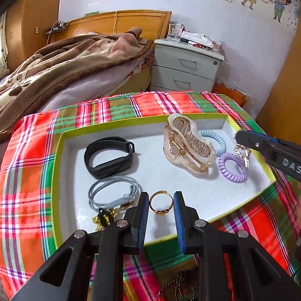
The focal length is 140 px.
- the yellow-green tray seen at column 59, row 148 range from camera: 155 millimetres.
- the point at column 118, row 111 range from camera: 248 millimetres.
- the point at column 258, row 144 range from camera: 128 millimetres.
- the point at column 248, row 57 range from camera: 805 millimetres.
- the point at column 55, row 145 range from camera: 191 millimetres.
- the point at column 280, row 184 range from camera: 178 millimetres.
